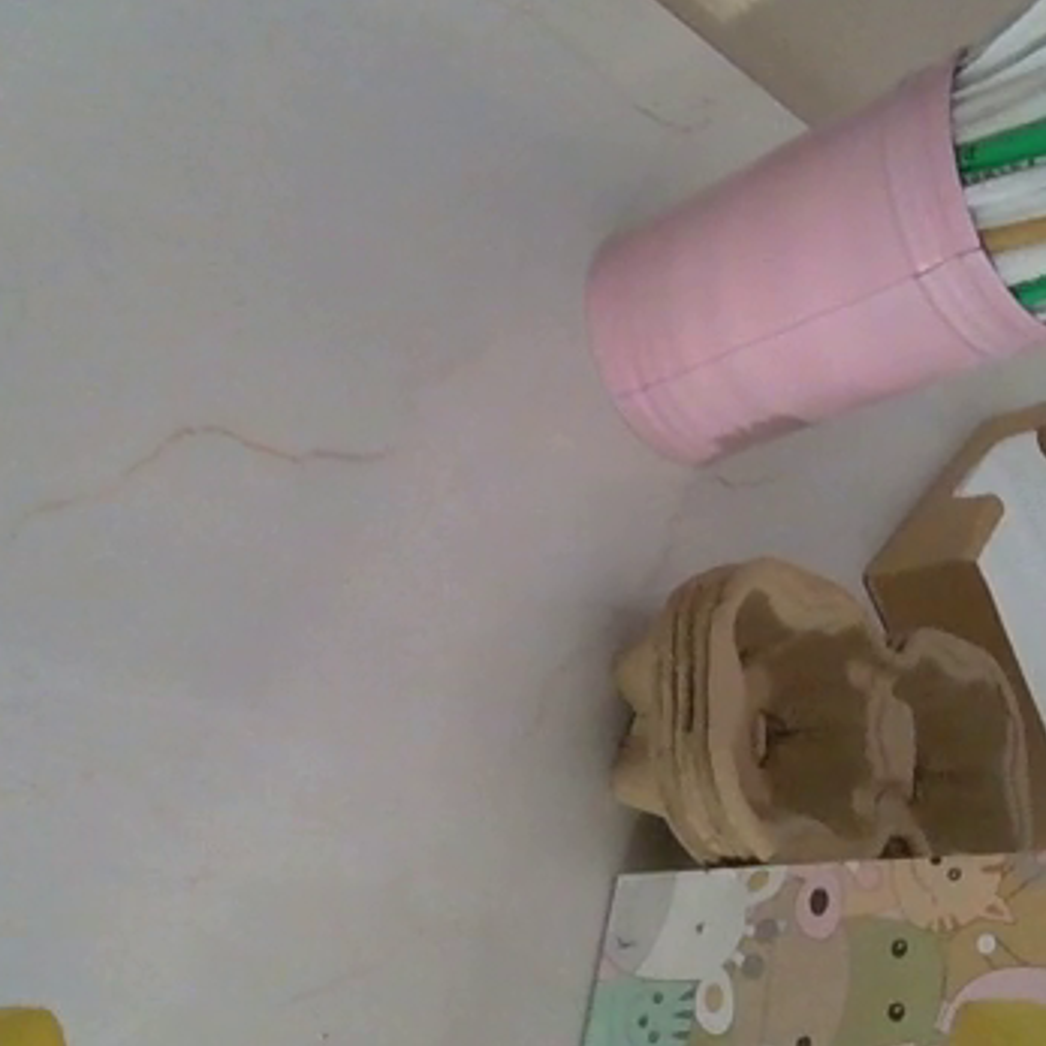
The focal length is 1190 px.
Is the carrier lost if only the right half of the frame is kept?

no

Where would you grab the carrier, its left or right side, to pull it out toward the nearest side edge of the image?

right

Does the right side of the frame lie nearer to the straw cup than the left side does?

yes

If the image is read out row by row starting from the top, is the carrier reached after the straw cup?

yes

